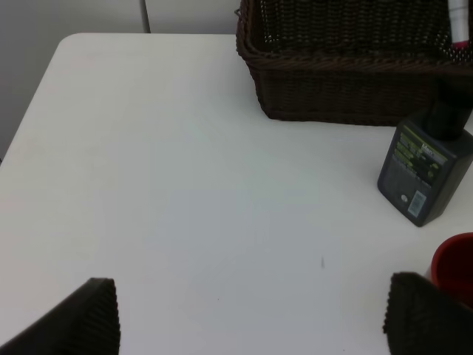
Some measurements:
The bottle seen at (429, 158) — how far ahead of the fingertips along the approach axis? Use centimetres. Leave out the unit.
27

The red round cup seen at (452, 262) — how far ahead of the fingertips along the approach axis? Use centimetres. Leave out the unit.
21

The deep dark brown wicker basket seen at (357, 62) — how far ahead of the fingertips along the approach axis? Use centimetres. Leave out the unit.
37

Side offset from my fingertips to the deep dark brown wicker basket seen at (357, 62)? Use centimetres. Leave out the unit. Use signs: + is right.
12

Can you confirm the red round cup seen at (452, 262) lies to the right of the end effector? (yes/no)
yes

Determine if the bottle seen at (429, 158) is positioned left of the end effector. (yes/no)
no

